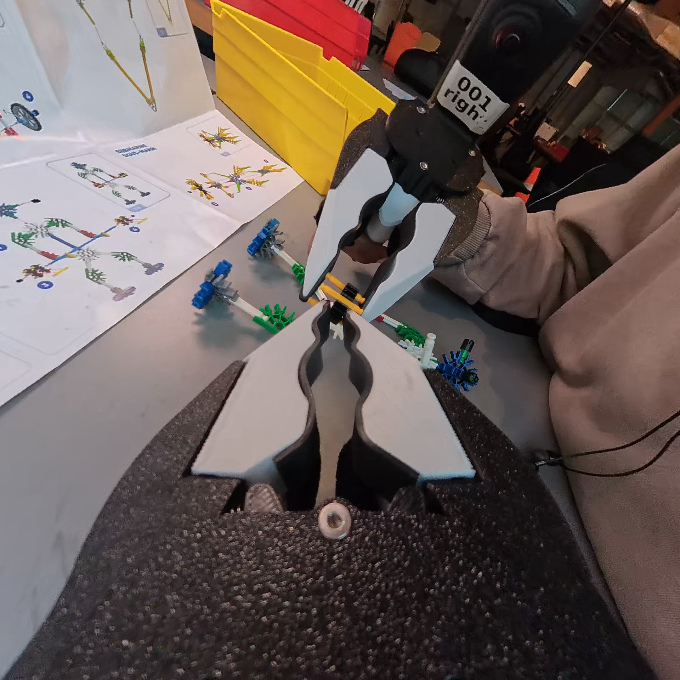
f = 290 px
Question: The black connector at pixel column 349, row 290 and the instruction sheet at pixel column 110, row 220: how much farther off is the second one? A rough figure will do.
Answer: 66 millimetres

Question: The spot at column 82, row 333 and the spot at column 185, row 242: how much farther off is the second one? A rough figure will do.
Answer: 75 millimetres

Question: The spot at column 656, row 415 and the spot at column 231, row 89: how much farther off is the second one? A rough figure will do.
Answer: 218 millimetres

Question: The spot at column 568, row 294 and the spot at column 571, row 126: how much farther off is the second one? A rough figure will do.
Answer: 4242 millimetres

Question: What distance separates the instruction sheet at pixel column 110, row 220 from the spot at column 185, row 242? A rough figure will do.
Answer: 52 millimetres

Question: Depth of the spot at column 608, row 41 from the viewer? A rough figure will do.
Answer: 4055 millimetres

Question: Tell me how far it is between the black connector at pixel column 349, row 290 and the spot at column 608, row 41. A rough figure will do.
Answer: 6894 millimetres

Question: Work out how far the spot at column 82, row 333 is from the spot at column 231, row 89. A rough figure will do.
Answer: 449 millimetres

